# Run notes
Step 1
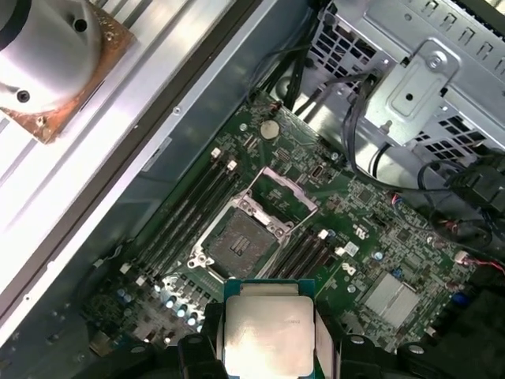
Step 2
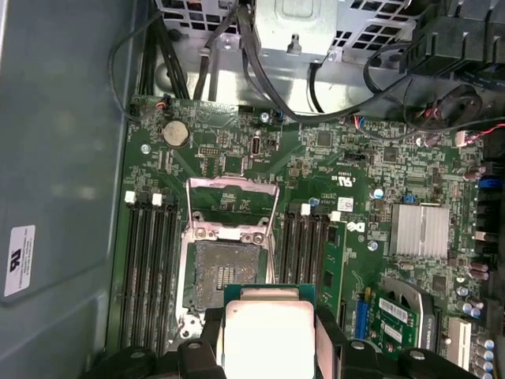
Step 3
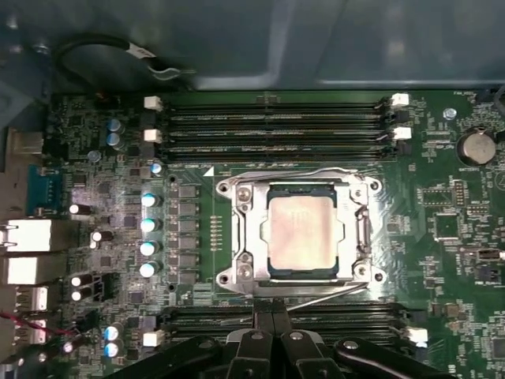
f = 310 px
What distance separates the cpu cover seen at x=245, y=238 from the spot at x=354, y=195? 7 cm
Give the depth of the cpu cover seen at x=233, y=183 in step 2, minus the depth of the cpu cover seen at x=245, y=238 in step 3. 7 cm
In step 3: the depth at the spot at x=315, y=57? 17 cm
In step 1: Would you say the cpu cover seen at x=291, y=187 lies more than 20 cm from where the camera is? Yes
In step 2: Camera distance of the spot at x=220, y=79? 27 cm
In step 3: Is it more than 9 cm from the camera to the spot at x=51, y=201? Yes
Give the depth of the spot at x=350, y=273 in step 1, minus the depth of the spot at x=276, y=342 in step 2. 19 cm
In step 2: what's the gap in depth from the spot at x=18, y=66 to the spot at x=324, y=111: 15 cm
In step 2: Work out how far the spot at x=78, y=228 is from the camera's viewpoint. 19 cm
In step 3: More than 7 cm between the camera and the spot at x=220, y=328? Yes
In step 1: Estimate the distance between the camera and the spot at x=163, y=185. 29 cm
